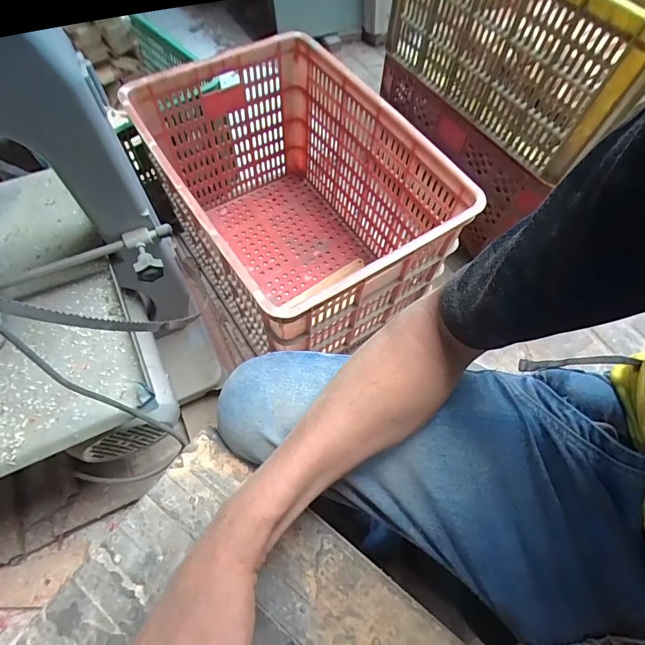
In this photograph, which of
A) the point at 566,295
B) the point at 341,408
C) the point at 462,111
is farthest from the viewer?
the point at 462,111

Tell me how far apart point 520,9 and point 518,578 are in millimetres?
843

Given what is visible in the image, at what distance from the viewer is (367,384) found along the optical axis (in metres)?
0.32

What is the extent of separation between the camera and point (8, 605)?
672 millimetres

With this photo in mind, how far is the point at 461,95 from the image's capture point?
88.3cm

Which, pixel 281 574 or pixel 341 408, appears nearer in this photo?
pixel 341 408

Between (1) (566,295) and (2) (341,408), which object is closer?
(1) (566,295)

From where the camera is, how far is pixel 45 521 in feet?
2.38

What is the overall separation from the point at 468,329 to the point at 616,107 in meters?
0.63

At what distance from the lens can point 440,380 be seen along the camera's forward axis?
332 mm

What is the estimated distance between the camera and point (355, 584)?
13.84 inches

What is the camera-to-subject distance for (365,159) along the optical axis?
0.91 meters

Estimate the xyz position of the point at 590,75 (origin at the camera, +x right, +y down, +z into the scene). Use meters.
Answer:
(0.443, -0.408, 0.652)

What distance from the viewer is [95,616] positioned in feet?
1.10

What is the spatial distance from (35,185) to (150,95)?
0.31 meters

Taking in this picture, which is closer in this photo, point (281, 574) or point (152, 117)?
point (281, 574)

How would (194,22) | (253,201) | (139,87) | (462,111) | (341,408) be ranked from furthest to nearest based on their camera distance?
(194,22) → (253,201) → (462,111) → (139,87) → (341,408)

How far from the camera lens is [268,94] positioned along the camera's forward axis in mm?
1029

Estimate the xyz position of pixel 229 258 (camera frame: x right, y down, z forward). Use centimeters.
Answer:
(-13.8, -9.4, 58.3)

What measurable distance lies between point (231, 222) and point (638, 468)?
3.335 feet

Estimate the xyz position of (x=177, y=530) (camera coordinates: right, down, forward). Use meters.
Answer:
(-0.135, 0.194, 0.367)

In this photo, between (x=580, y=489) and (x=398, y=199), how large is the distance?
0.66 m

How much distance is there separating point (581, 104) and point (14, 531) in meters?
1.25
